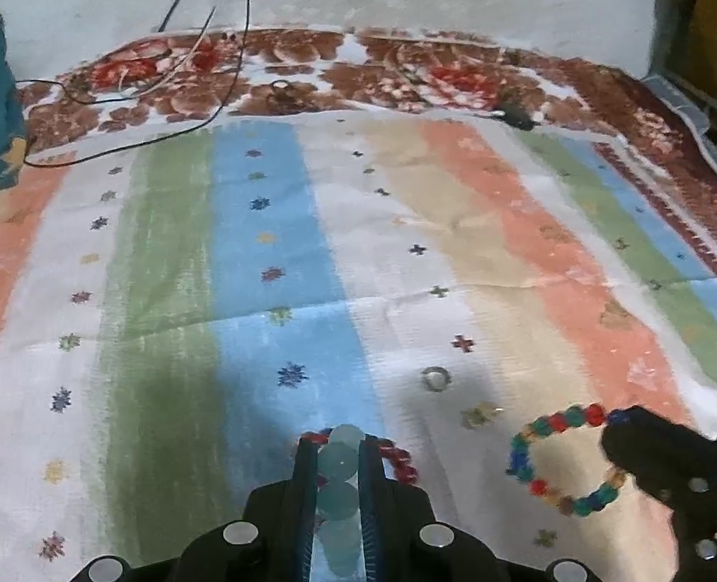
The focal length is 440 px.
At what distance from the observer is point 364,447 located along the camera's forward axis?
0.114 metres

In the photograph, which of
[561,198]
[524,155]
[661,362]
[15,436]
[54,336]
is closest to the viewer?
[15,436]

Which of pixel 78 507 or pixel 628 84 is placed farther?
pixel 628 84

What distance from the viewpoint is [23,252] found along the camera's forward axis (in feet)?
1.271

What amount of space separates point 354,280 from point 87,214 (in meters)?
0.329

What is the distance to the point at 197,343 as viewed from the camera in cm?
33.3

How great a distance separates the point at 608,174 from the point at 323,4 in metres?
0.669

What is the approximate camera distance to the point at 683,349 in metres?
0.395

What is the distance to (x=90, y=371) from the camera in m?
0.297

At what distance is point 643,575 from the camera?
8.47 inches

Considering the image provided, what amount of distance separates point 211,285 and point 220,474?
18.2cm

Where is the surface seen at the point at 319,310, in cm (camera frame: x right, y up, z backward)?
(-3.3, -1.7, -36.9)

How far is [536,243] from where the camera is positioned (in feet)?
1.561

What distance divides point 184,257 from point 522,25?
39.57 inches

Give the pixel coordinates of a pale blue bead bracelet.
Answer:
(340, 489)

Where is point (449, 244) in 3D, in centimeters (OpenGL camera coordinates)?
(9.6, 5.0, -45.3)

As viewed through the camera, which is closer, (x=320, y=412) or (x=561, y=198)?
(x=320, y=412)

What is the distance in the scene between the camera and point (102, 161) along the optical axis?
1.736ft
